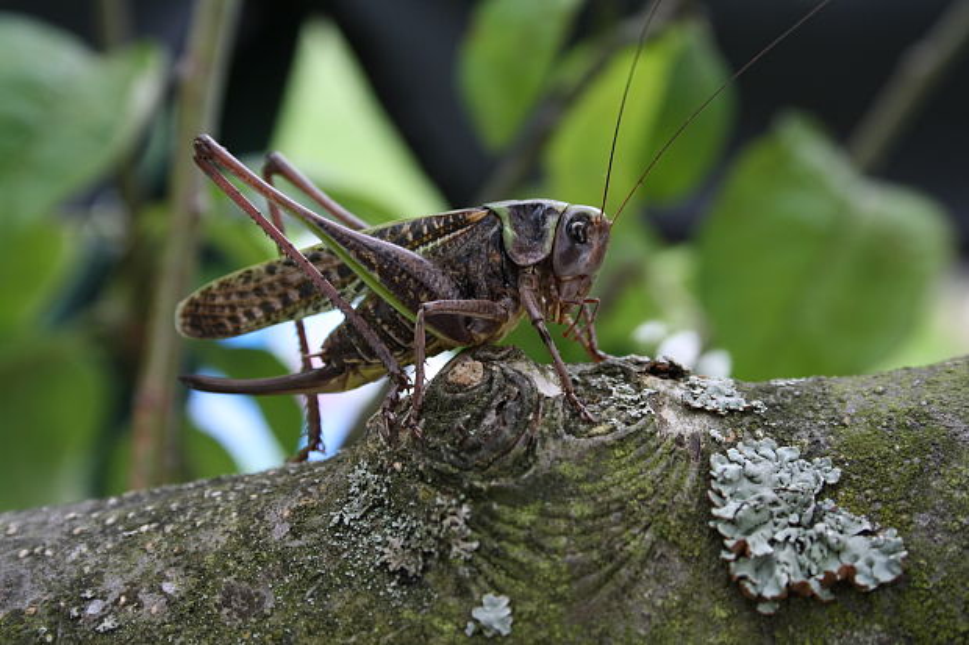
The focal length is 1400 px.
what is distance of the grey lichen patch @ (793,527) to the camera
12.7cm

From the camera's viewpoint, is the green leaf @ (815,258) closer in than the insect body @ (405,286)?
No

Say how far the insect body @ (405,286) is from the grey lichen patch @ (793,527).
5.8cm

